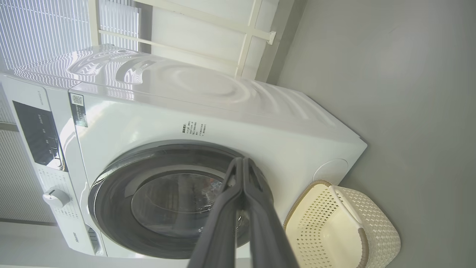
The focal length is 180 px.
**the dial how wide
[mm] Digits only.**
53

